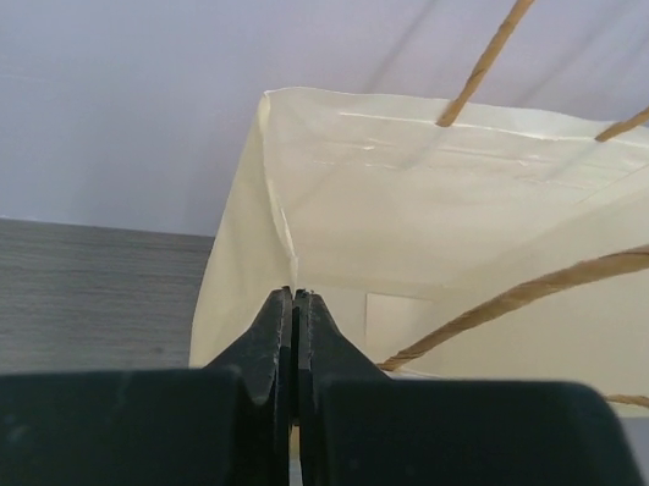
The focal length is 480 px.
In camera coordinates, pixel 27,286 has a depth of 388 mm.
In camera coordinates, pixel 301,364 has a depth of 89 mm.
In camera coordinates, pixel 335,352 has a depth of 95 mm.
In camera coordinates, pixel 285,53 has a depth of 220 mm.
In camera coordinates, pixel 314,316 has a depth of 118 mm.
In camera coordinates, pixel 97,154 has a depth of 305 mm.
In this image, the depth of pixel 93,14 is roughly 199 mm.
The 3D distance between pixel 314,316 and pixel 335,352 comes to 23 mm.
